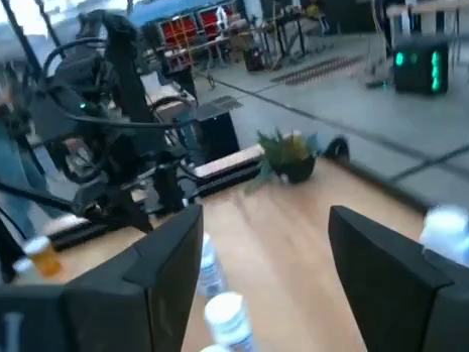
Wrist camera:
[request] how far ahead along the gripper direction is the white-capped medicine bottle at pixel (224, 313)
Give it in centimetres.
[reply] about 16.6 centimetres
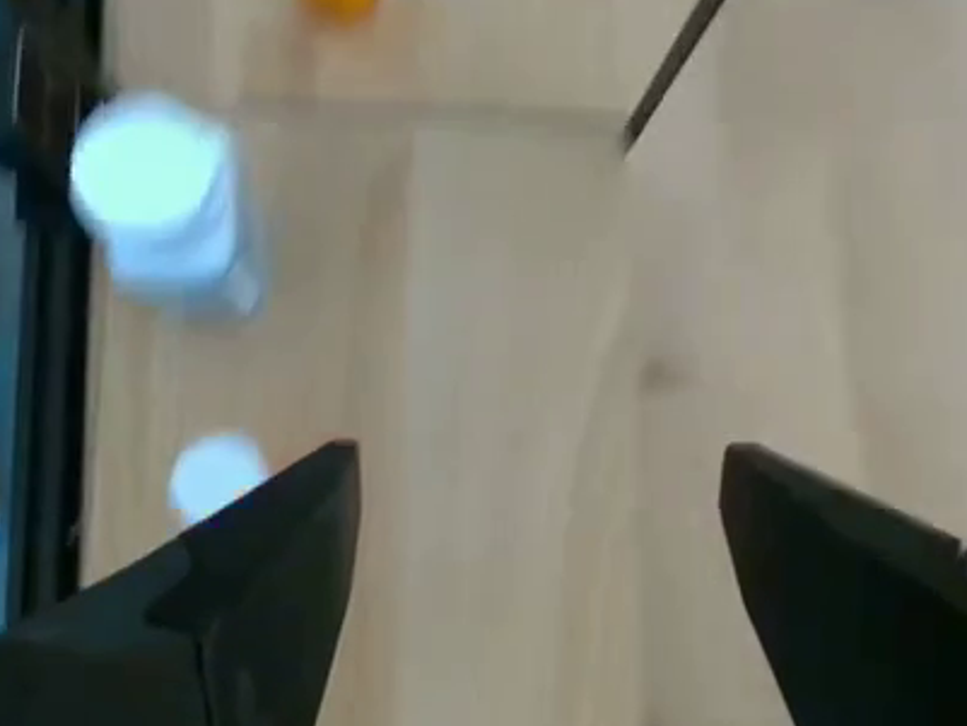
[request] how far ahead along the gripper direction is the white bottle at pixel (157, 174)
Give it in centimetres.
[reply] about 11.5 centimetres
